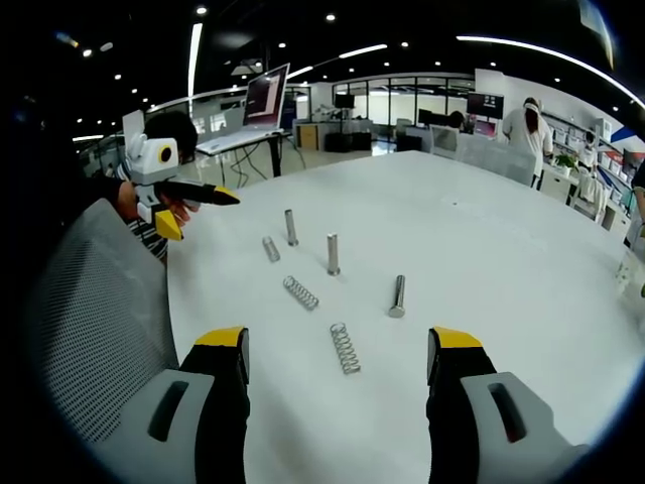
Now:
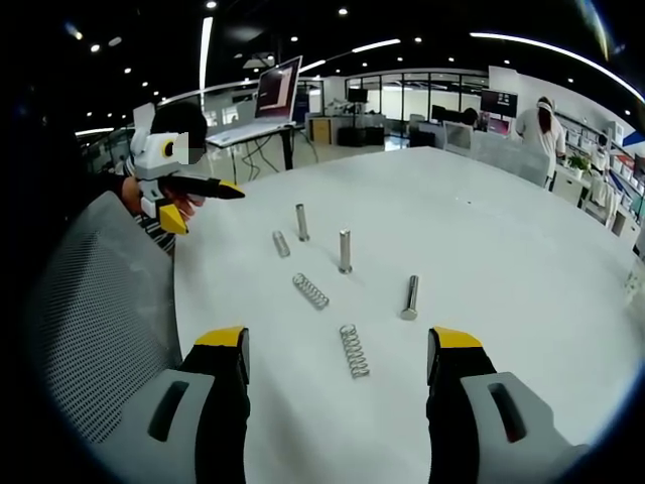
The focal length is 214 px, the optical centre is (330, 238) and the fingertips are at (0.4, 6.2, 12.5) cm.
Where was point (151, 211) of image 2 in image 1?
[147, 216]
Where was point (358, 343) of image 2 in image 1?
[348, 340]
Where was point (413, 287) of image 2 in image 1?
[400, 286]
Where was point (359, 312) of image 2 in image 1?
[348, 311]
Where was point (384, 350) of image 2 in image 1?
[374, 349]
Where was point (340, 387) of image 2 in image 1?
[332, 385]
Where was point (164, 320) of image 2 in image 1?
[159, 326]
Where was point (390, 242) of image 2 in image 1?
[377, 244]
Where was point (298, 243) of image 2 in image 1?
[288, 248]
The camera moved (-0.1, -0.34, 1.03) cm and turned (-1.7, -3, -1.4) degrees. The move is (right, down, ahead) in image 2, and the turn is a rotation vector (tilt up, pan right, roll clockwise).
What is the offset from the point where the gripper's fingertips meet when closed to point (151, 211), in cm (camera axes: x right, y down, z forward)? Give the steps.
Match in image 1: (147, 216)
Lens distortion: too large to triangulate
Depth ≈ 16.3 cm
Right of the camera ≈ -18.7 cm
Down from the camera ≈ -2.9 cm
From the fingertips = (right, down, depth) - fingertips = (-18.7, -2.9, 16.3) - (0.4, 6.2, 12.5) = (-19.1, -9.1, 3.8) cm
Between the fingers? no
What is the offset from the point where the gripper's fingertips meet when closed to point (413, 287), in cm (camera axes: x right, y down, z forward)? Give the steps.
Match in image 1: (400, 286)
Lens distortion: small
With the camera's turn undone = (400, 286) rotated by (1.7, 3, 1.4) degrees = (411, 282)
Shift in y = 282 - 287 = -5 px, too small to triangulate
Depth ≈ 22.6 cm
Right of the camera ≈ 9.3 cm
Down from the camera ≈ 5.5 cm
From the fingertips = (right, down, depth) - fingertips = (9.3, 5.5, 22.6) - (0.4, 6.2, 12.5) = (8.9, -0.7, 10.1) cm
Between the fingers? no
